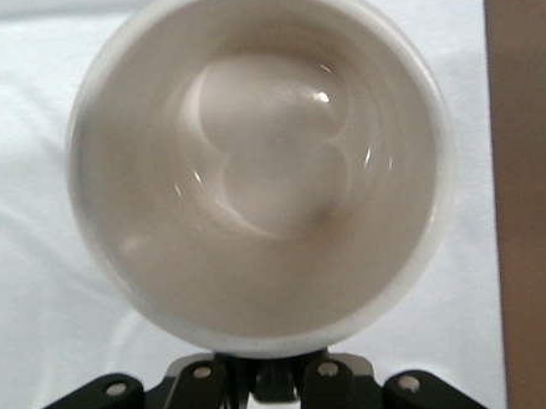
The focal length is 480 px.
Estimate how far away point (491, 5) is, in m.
0.331
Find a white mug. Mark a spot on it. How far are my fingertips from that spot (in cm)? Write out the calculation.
Where the fingertips would meet: at (277, 330), depth ≈ 16.4 cm
White mug: at (263, 149), depth ≈ 18.9 cm
Forward = object depth − fingertip depth = 18.9 − 16.4 = 2.5 cm
Right of the fingertips ≈ -0.7 cm
Down from the fingertips ≈ -6.2 cm
Straight-line distance = √(forward² + right² + down²) = √(2.5² + (-0.7)² + (-6.2)²) = 6.7 cm
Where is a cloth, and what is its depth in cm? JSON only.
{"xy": [16, 320], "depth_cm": 36.2}
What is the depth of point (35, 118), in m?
0.345
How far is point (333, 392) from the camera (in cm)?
10.7
